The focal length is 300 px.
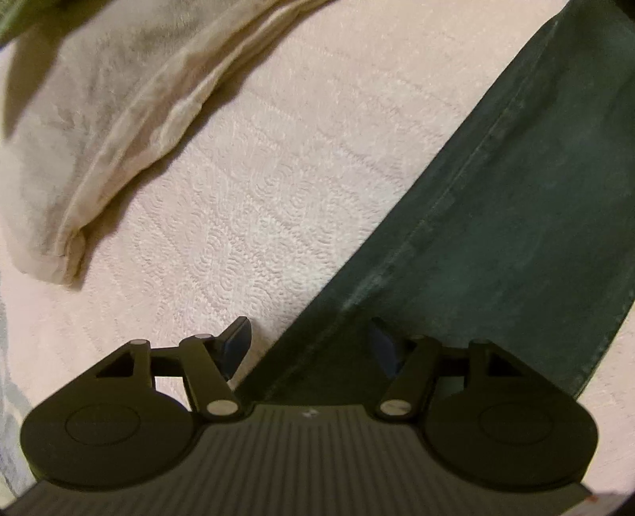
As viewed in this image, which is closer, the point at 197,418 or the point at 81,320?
the point at 197,418

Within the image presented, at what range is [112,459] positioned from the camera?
41mm

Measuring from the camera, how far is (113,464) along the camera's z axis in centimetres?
4.0

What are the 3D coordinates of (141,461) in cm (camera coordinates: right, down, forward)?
(-3.7, 4.0, 4.3)

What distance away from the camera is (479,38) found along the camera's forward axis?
0.13m

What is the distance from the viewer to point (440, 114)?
136mm

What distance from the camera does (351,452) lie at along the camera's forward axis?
0.05 m

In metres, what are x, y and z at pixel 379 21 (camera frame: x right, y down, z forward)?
(0.043, -0.176, 0.154)

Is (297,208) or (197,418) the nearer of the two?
(197,418)

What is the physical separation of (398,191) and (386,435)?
0.12m

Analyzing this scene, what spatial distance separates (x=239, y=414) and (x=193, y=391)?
1.6 cm

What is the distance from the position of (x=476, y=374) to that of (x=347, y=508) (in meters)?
0.05

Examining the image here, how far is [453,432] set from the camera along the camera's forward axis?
5.3 cm

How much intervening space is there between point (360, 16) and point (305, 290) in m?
0.20

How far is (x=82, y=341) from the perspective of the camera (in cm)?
19.2

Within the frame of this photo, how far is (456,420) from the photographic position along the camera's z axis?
56mm

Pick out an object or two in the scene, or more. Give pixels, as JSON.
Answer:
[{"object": "cream pillow", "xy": [79, 131]}, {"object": "dark green pants", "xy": [495, 222]}]

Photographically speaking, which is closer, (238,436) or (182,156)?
(238,436)
